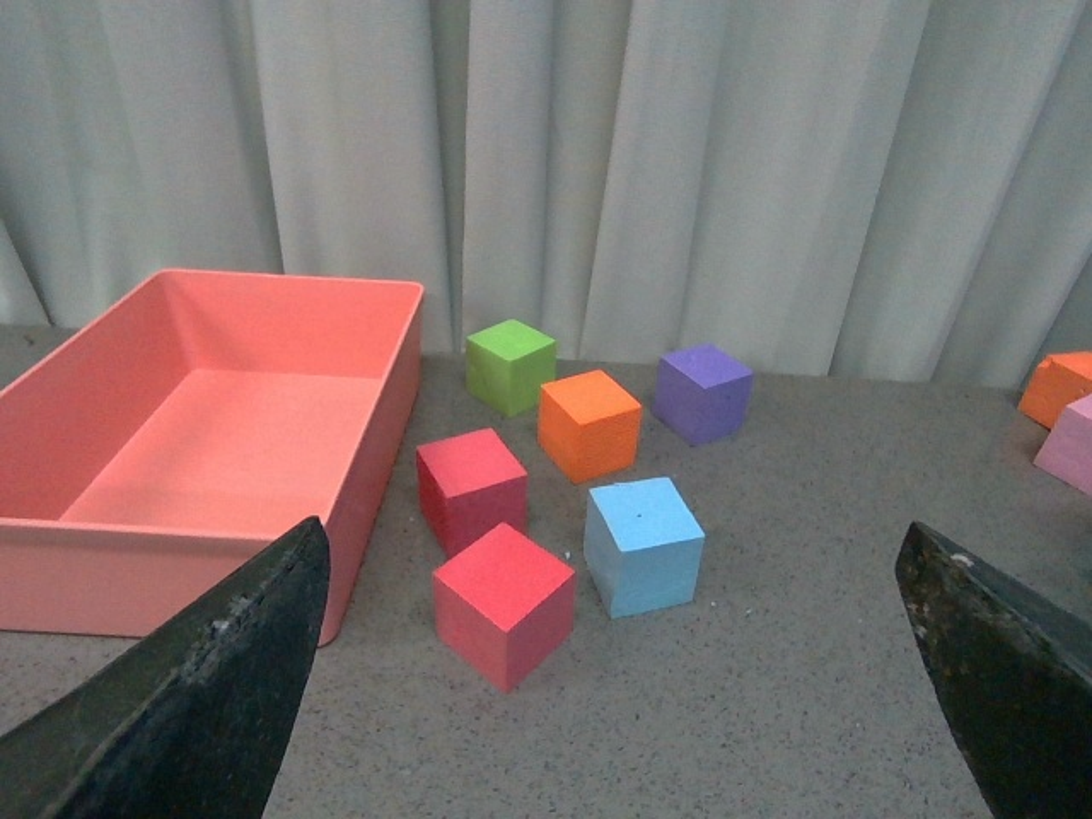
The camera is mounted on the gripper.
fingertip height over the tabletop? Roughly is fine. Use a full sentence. The fingertips are 276 mm off the tabletop.
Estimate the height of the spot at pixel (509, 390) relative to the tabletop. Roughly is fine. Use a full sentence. Measured up from the tabletop, the spot at pixel (509, 390) is at 30 mm.
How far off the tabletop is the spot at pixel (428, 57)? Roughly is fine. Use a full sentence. Relative to the tabletop, the height of the spot at pixel (428, 57) is 281 mm.
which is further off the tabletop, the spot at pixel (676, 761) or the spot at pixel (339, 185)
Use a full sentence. The one that's higher is the spot at pixel (339, 185).
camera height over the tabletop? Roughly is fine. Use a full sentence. The camera is 347 mm above the tabletop.
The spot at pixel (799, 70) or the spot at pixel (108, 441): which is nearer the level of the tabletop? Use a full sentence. Of the spot at pixel (799, 70) and the spot at pixel (108, 441), the spot at pixel (108, 441) is lower.
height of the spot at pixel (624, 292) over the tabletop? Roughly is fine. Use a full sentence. Measured up from the tabletop, the spot at pixel (624, 292) is at 84 mm.
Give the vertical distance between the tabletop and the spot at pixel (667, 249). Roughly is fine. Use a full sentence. Relative to the tabletop, the height of the spot at pixel (667, 249) is 131 mm.
